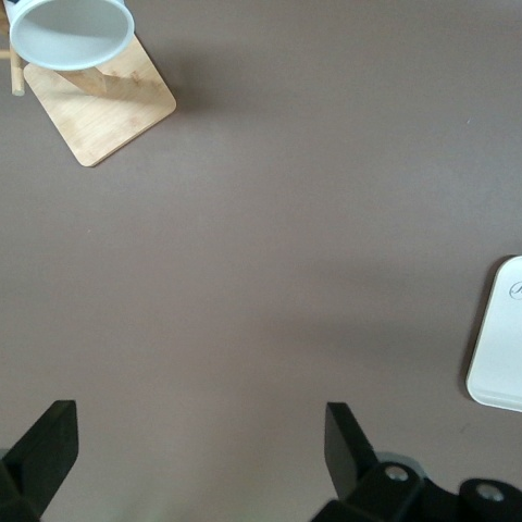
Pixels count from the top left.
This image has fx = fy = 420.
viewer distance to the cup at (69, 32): 0.33 metres.
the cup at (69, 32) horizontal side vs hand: Left.
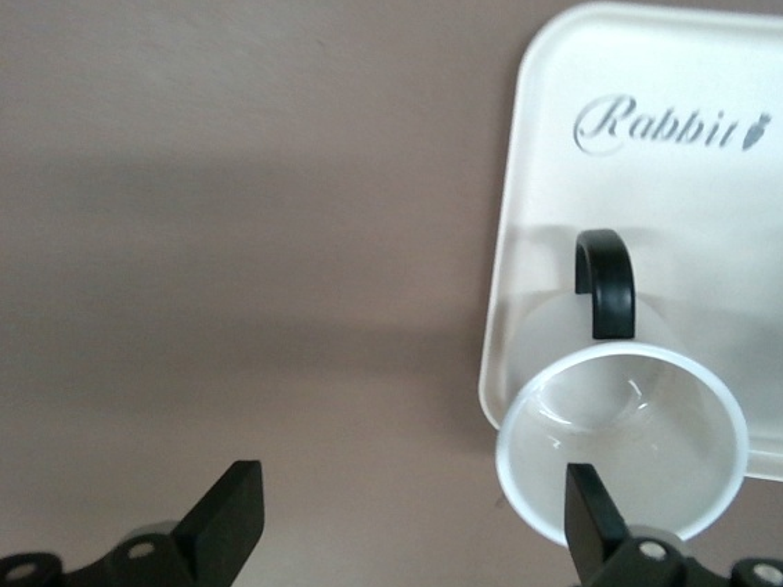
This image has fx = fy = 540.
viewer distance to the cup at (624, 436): 0.29 metres.
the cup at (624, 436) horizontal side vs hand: Right.
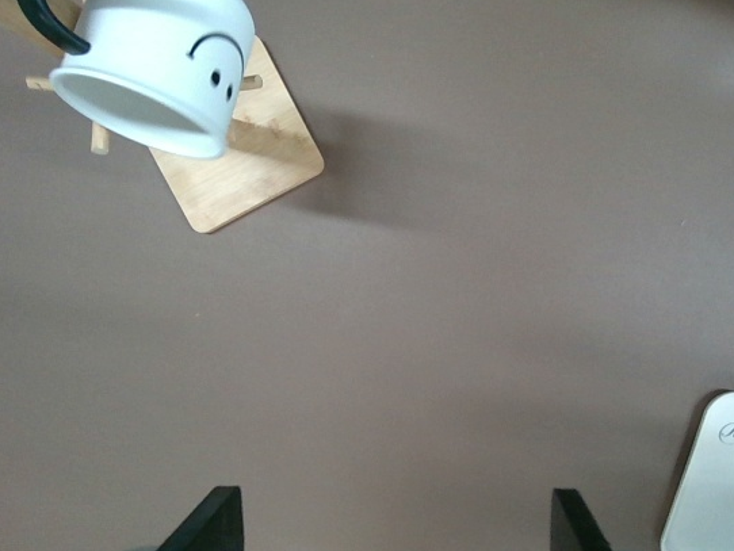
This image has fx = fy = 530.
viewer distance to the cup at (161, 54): 0.27 metres.
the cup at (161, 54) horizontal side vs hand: Left.
